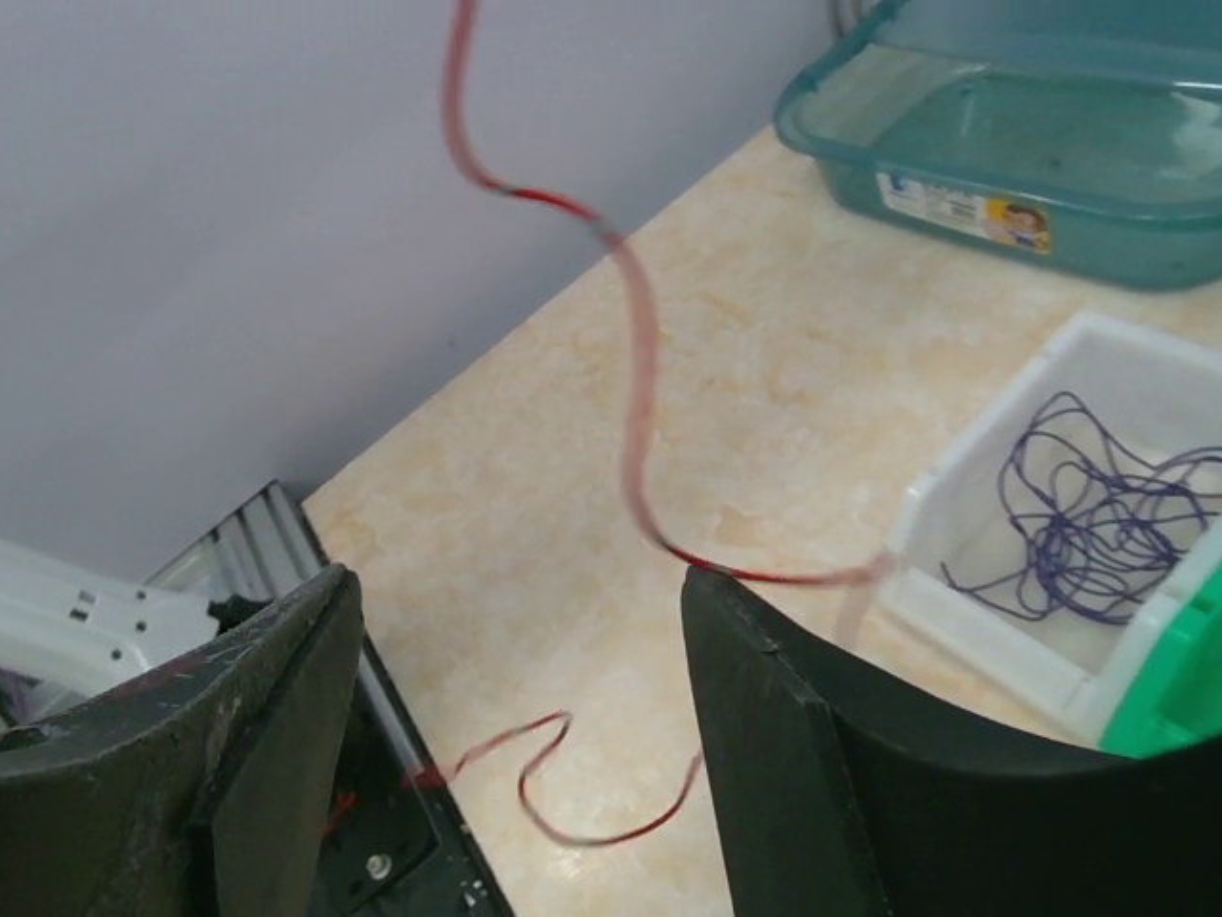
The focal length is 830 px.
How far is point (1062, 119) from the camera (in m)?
0.627
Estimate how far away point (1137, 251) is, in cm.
47.9
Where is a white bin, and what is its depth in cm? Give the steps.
Pixel: (1179, 396)
Edge pixels: (966, 661), (1209, 349)
Span in the image = √((1209 - 966)² + (661 - 349)²) = 395 px
Actual span ≈ 18.5 cm
Distance from the camera = focal length × actual span / span in the image = 830 × 18.5 / 395 = 38.9 cm
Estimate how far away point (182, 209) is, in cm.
62.2
